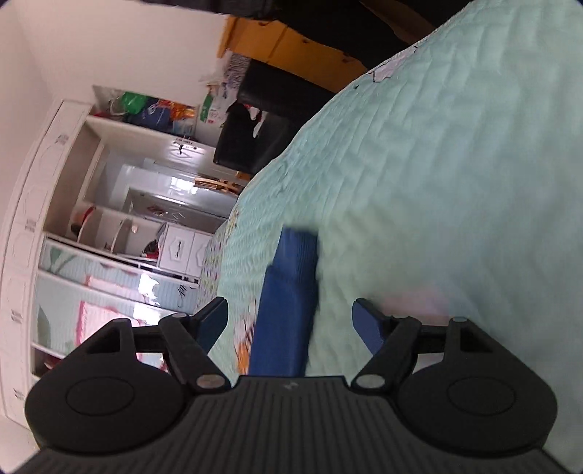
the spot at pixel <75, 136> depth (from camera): 1.8 meters
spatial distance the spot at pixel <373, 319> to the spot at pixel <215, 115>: 1.9 meters
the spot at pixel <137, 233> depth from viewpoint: 2.4 meters
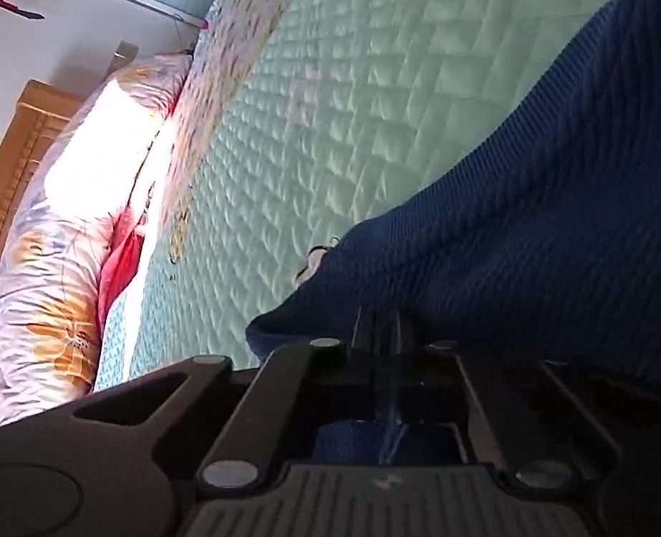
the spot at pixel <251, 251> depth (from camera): 0.3 meters
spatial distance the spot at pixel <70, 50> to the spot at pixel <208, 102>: 1.5 meters
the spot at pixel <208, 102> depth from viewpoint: 0.8 meters
